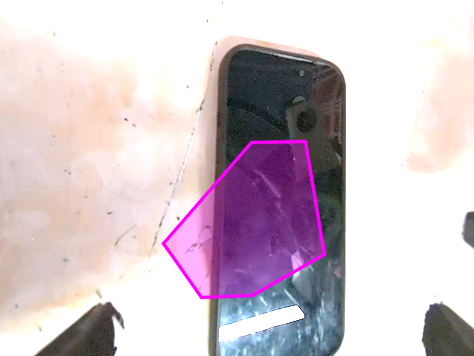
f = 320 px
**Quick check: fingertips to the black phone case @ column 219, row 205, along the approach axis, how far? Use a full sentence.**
The forward offset of the black phone case @ column 219, row 205 from the gripper's fingertips along the tool axis is 6 centimeters.

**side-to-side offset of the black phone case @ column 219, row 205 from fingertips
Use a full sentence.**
Measured sideways from the fingers, the position of the black phone case @ column 219, row 205 is 2 centimeters to the left.

